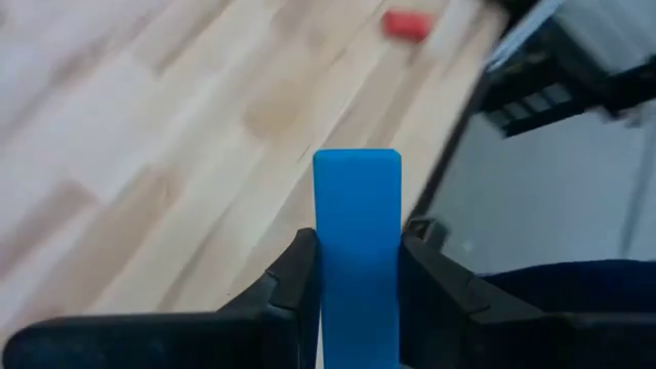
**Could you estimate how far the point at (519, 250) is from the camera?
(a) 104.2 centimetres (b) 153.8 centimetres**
(b) 153.8 centimetres

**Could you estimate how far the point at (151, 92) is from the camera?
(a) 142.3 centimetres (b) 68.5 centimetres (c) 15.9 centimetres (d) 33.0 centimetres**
(d) 33.0 centimetres

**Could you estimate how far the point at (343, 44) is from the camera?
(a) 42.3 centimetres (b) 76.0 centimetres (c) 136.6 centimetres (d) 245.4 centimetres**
(a) 42.3 centimetres

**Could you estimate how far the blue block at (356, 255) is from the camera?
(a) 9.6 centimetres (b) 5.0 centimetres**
(a) 9.6 centimetres

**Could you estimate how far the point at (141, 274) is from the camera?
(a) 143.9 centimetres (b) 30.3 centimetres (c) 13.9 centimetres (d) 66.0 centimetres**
(b) 30.3 centimetres

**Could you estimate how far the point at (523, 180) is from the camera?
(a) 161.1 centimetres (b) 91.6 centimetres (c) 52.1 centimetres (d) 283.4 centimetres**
(a) 161.1 centimetres

